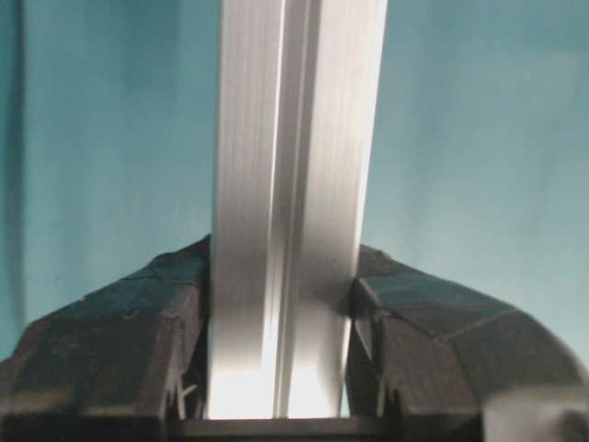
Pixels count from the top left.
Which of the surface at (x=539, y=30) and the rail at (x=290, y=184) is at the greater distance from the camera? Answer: The surface at (x=539, y=30), I'd say.
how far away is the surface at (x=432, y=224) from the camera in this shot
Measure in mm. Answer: About 391 mm from the camera.
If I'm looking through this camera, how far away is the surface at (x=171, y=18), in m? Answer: The camera is 0.347 m from the surface at (x=171, y=18).
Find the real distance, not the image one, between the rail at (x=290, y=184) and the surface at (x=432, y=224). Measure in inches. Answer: Roughly 11.4 in.
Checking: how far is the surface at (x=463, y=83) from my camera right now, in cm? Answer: It's roughly 36.8 cm from the lens.
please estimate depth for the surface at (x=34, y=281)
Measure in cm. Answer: The depth is 38.7 cm.
